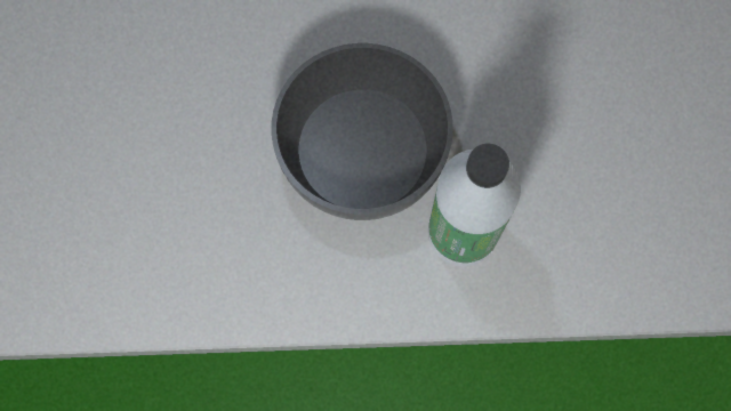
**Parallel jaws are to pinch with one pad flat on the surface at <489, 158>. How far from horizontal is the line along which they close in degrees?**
90 degrees

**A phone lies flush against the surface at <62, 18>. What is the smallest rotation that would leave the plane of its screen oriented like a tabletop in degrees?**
0 degrees

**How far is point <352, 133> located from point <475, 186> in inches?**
8.8 inches

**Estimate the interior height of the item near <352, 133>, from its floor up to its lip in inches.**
2.4 inches

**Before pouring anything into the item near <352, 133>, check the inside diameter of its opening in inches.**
5.9 inches

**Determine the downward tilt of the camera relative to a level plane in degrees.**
74 degrees

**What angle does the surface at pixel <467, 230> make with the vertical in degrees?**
1 degree

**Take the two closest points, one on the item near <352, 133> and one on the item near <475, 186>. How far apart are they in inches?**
0.4 inches

